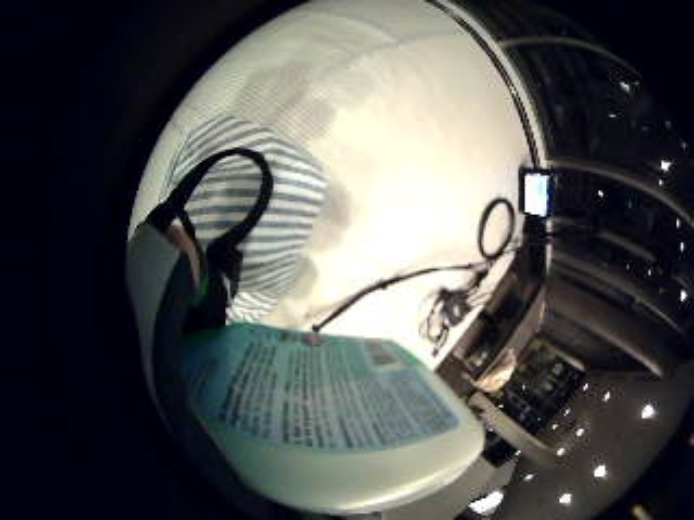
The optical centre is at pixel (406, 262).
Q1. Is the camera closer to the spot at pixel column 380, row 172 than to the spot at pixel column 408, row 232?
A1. Yes

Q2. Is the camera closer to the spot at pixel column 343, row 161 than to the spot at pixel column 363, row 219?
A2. Yes

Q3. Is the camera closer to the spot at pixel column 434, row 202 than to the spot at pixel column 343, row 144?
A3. No

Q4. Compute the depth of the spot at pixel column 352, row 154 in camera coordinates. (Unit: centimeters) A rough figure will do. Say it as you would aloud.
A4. Twenty centimetres

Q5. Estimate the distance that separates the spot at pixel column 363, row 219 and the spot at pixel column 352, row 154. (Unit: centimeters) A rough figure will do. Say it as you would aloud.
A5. Nine centimetres

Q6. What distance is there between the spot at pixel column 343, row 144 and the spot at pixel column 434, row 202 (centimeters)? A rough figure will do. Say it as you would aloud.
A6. Seventeen centimetres

